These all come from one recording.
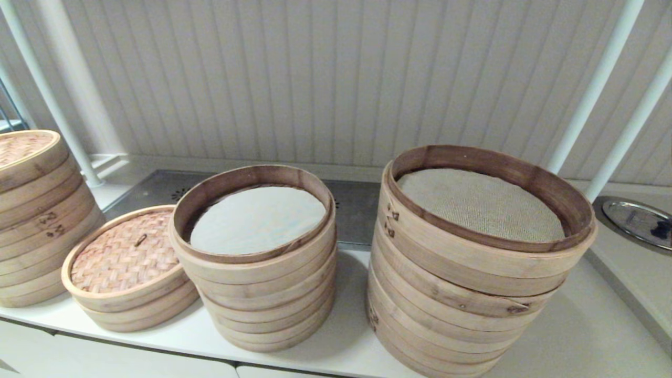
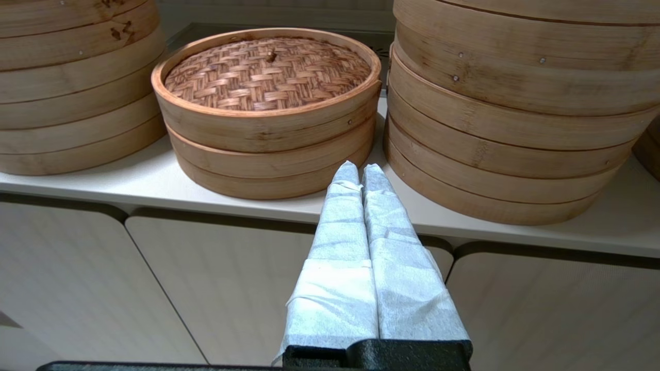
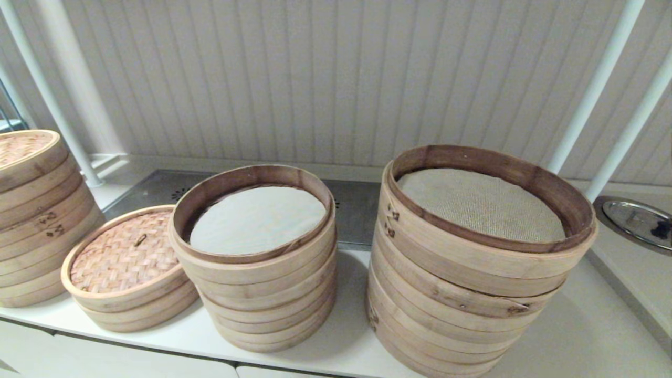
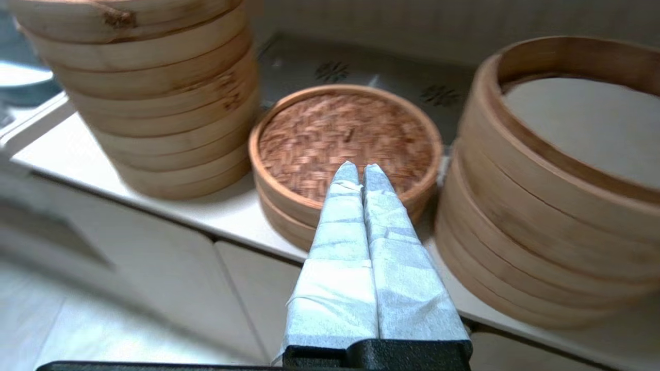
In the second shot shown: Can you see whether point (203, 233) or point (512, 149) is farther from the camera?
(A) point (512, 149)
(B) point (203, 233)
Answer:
(B) point (203, 233)
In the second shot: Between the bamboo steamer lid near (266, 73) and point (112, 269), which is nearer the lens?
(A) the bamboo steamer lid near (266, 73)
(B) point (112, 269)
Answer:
(A) the bamboo steamer lid near (266, 73)
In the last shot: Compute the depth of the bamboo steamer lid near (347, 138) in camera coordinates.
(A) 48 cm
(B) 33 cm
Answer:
(A) 48 cm
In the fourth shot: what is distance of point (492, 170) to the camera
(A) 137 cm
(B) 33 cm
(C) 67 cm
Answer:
(B) 33 cm
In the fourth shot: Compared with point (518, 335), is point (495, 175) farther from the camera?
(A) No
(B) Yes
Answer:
(A) No
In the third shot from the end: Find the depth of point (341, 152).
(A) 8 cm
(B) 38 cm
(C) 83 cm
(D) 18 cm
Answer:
(B) 38 cm
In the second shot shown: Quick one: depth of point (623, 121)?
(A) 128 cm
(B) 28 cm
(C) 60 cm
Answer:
(B) 28 cm
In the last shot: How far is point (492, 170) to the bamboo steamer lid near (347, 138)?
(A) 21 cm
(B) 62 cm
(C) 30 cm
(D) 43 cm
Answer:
(A) 21 cm
